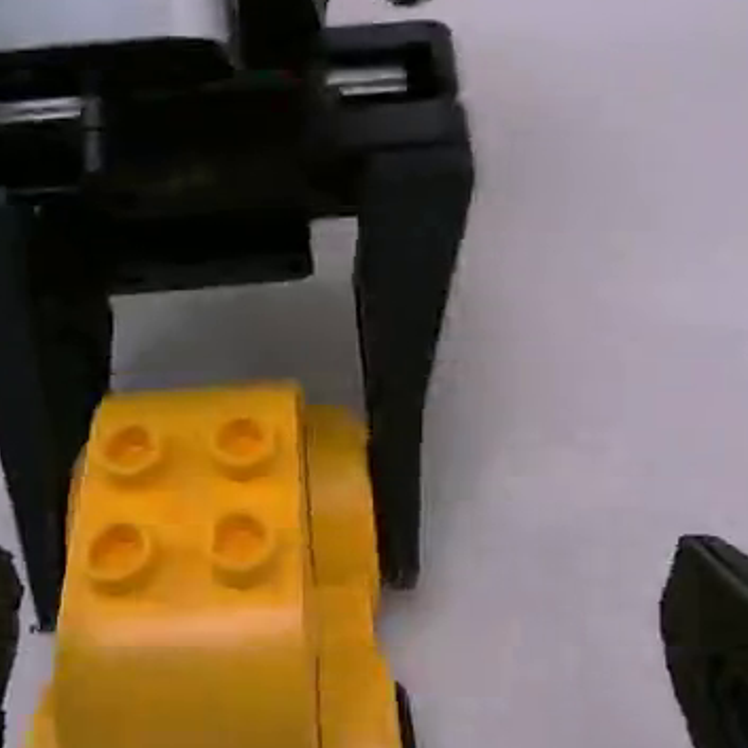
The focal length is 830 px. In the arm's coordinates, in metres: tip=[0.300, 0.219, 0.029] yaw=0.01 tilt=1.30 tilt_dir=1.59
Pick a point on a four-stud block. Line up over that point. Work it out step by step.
Four-stud block: pixel (202, 507)
Spot straight below the gripper: (357, 717)
Gap right in the picture ≈ -0.021 m
Gap up in the picture ≈ 0.020 m
Picture right, in the arm's axes = (cos(yaw), sin(yaw)) = (cos(0.01), sin(0.01)) = (1.000, 0.010)
Picture up, in the arm's axes = (-sin(yaw), cos(yaw)) = (-0.010, 1.000)
Move = gap right · picture right + gap up · picture up = -0.021 · (1.000, 0.010) + 0.020 · (-0.010, 1.000) = (-0.021, 0.020) m
Target = tip + move = (0.300, 0.219) + (-0.021, 0.020) = (0.279, 0.239) m
Distance to move = √((-0.021)² + 0.020²) = 0.029 m
Lined up before the move (within 0.02 m)? 0.029 ≥ 0.02, so no
